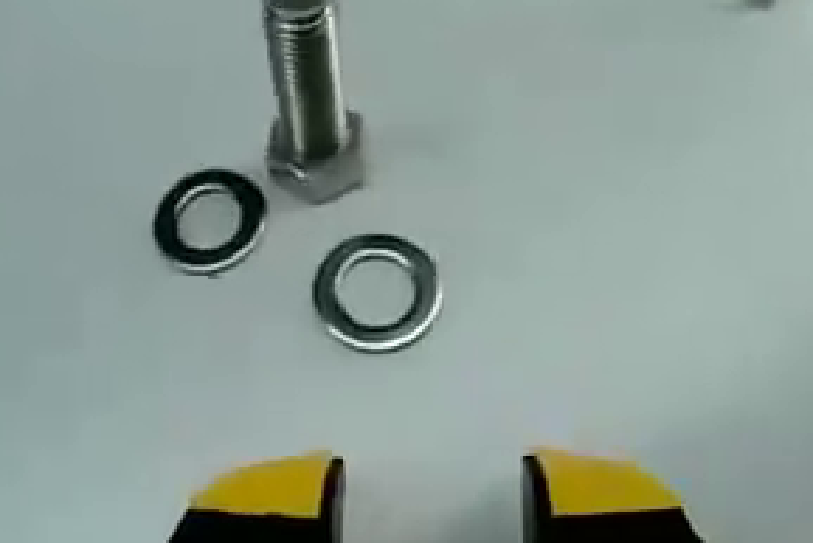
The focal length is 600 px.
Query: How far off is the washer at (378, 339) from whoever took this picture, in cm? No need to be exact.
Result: About 17 centimetres
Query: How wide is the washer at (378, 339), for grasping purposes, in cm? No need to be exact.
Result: About 4 centimetres
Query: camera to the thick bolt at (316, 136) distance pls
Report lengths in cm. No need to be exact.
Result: About 17 centimetres
